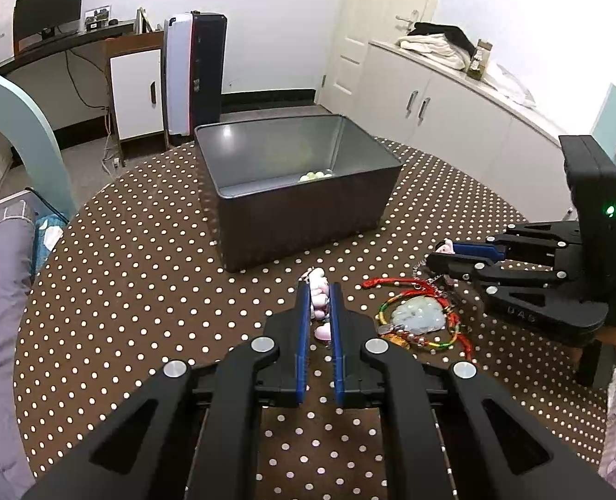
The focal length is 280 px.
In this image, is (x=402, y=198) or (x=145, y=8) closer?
(x=402, y=198)

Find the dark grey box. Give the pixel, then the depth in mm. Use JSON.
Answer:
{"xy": [299, 211], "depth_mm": 184}

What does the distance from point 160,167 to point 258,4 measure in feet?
6.723

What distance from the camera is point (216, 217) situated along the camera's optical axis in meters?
0.166

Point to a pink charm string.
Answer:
[318, 299]

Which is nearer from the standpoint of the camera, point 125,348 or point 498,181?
point 125,348

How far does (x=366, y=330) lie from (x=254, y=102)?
7.835 feet

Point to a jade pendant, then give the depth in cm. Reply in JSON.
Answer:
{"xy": [419, 318], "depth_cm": 18.5}

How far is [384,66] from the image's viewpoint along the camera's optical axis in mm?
1057

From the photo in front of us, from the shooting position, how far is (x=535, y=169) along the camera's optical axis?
680mm

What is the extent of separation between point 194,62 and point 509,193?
5.177 feet

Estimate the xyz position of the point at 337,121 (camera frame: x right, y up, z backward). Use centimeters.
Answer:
(2.8, 12.2, -25.3)

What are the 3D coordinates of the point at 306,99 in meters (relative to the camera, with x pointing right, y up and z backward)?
(-0.026, 1.329, -2.301)

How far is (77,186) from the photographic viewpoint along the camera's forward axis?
1162 mm

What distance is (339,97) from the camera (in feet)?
6.813

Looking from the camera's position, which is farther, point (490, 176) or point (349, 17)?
point (349, 17)

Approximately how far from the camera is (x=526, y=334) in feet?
0.627

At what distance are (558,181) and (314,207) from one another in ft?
2.951

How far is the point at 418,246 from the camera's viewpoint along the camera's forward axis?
24.5 centimetres

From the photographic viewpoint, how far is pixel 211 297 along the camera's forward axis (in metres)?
0.181
